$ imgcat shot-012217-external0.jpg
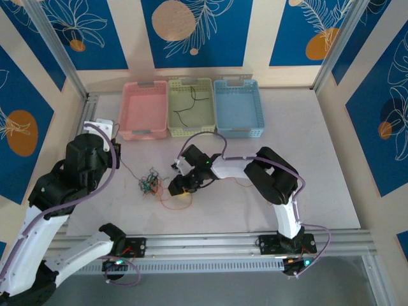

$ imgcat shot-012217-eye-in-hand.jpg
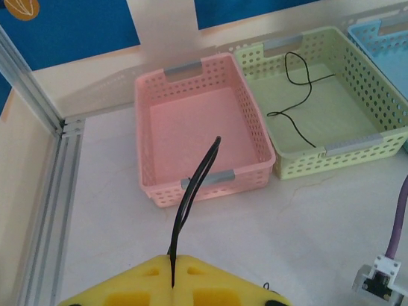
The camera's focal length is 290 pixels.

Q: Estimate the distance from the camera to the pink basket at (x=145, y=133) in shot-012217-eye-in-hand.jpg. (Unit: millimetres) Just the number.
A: 570
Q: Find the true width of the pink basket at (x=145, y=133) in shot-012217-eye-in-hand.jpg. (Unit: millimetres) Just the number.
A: 214
